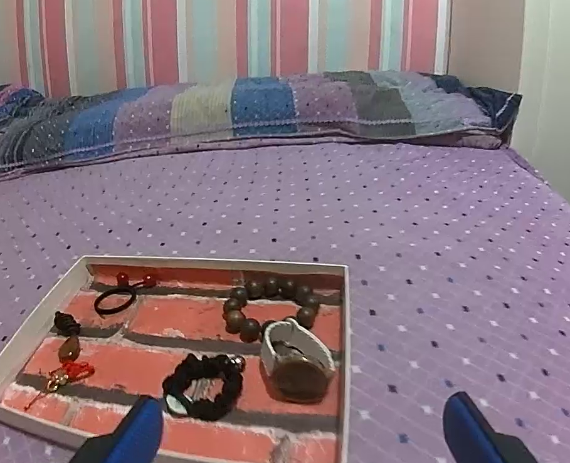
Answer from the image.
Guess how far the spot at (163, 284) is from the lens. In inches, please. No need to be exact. roughly 17in
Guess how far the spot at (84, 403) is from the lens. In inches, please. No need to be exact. roughly 11in
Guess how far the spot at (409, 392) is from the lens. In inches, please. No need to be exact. roughly 11in
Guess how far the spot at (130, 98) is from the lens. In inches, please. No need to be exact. roughly 44in
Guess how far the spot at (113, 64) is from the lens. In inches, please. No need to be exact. roughly 57in
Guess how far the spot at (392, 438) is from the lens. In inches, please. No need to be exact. roughly 10in
